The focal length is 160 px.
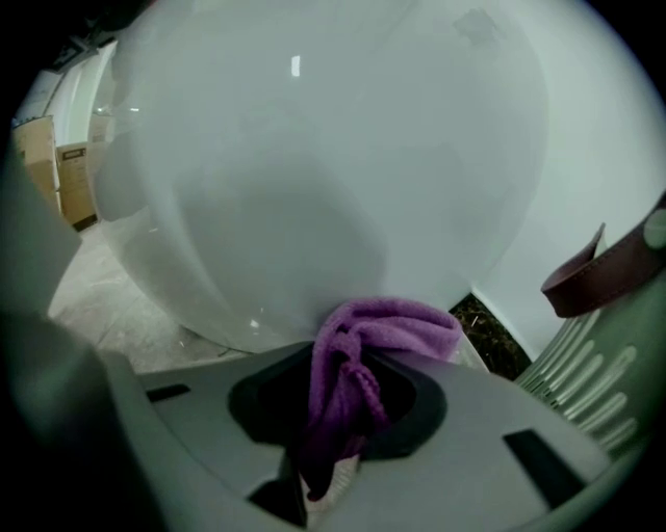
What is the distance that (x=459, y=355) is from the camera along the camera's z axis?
10.47 inches

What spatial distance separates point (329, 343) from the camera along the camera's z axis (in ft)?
0.285

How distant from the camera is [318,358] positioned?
3.22 inches

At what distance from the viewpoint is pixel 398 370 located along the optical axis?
65 millimetres

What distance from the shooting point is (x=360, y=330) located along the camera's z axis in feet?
0.311
